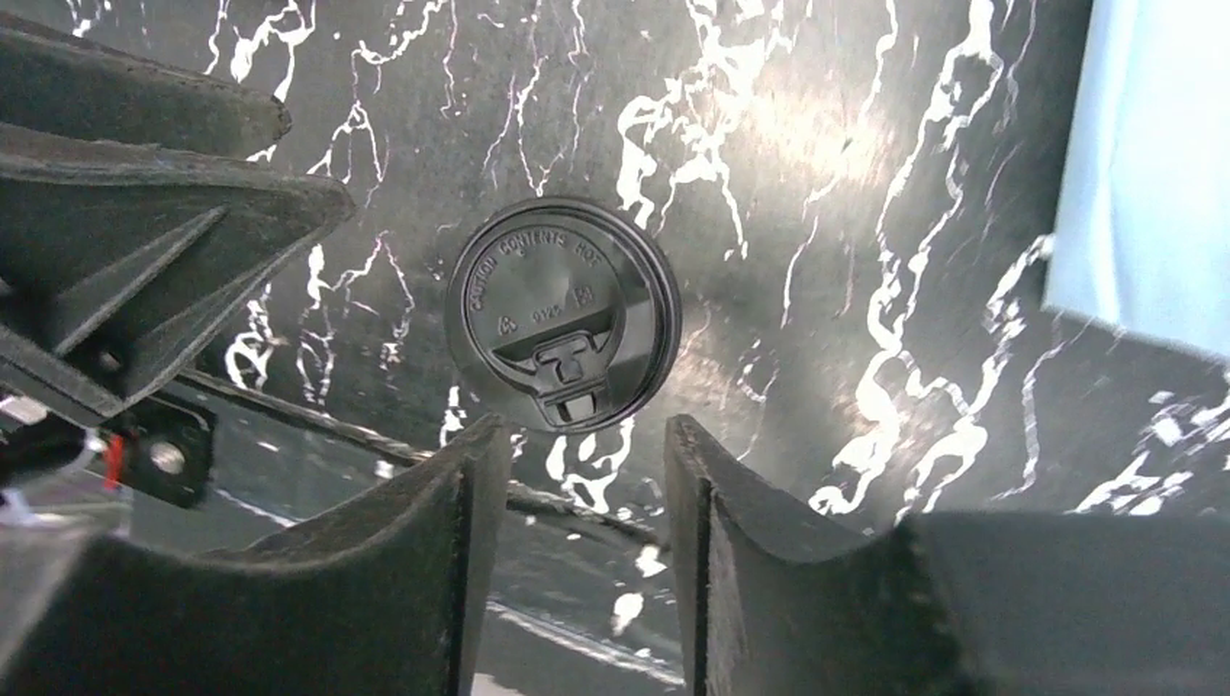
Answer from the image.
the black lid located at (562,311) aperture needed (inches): 3.4
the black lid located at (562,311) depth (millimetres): 224
